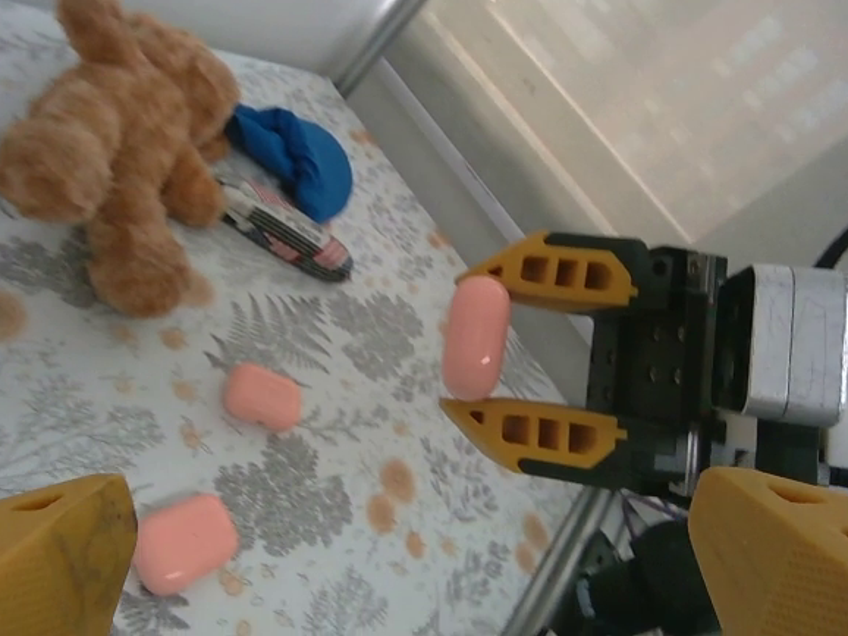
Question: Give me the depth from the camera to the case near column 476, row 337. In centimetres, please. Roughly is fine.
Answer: Its depth is about 19 centimetres.

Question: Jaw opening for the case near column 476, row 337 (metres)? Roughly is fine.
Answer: Close to 0.02 metres.

